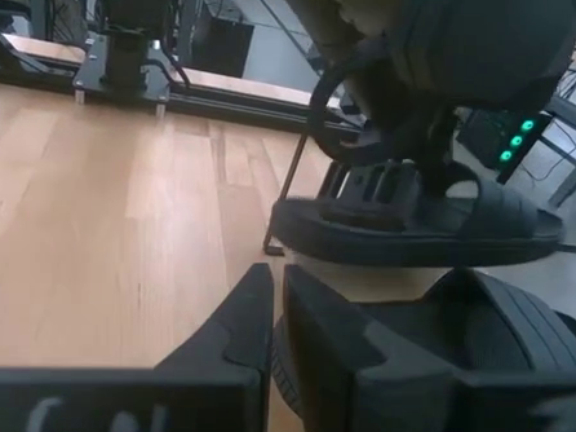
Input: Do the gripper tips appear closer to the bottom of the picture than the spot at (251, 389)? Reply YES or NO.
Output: NO.
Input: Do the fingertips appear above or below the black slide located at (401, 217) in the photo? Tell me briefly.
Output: The fingertips appear below the black slide located at (401, 217) in the photo.
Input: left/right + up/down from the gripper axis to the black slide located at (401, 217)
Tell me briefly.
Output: Move 79 millimeters right and 21 millimeters down.
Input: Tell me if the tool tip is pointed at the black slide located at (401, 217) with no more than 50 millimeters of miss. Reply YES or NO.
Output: NO
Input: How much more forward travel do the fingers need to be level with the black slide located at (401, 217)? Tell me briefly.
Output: 122 millimeters.
